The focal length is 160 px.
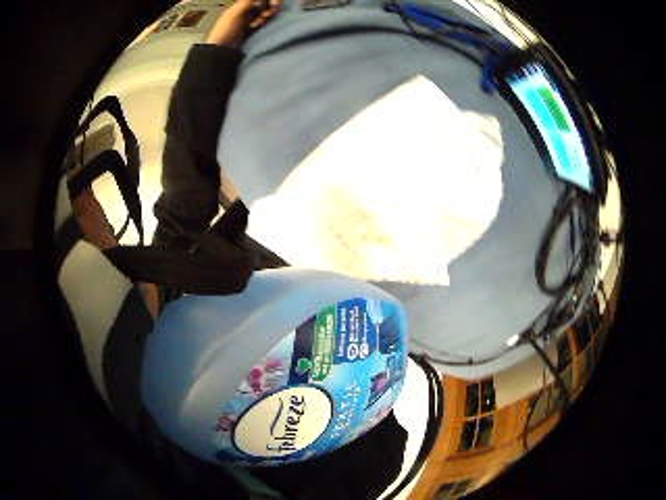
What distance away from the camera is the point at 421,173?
0.368 feet

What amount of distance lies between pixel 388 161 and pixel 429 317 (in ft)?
0.71

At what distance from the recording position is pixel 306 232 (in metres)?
0.18

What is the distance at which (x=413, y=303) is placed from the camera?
0.20 metres

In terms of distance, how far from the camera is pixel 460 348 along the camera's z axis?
210mm

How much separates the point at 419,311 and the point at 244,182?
11.88 inches

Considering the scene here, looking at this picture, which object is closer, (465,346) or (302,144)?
(302,144)

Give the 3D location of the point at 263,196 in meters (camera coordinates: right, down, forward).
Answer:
(-0.094, -0.054, 0.185)

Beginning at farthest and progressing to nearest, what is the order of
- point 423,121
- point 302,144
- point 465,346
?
point 465,346
point 302,144
point 423,121

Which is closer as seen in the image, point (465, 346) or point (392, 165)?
point (392, 165)

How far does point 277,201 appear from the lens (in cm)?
18.0

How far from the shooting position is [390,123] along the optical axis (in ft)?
0.34

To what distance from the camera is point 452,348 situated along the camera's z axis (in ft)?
0.71

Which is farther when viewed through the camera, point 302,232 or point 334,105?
point 302,232

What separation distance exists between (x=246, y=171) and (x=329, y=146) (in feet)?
0.40

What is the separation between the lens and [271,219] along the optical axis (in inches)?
7.72

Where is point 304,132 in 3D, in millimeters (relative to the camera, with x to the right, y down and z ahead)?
(-32, -104, 135)

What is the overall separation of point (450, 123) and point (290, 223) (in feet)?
0.62

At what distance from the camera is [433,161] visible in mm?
104

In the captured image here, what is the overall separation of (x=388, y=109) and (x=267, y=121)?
0.423 ft

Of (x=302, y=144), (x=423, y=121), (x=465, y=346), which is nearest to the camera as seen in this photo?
(x=423, y=121)

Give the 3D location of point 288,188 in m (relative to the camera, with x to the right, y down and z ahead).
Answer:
(-0.055, -0.057, 0.168)

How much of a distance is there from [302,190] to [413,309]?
0.21 meters
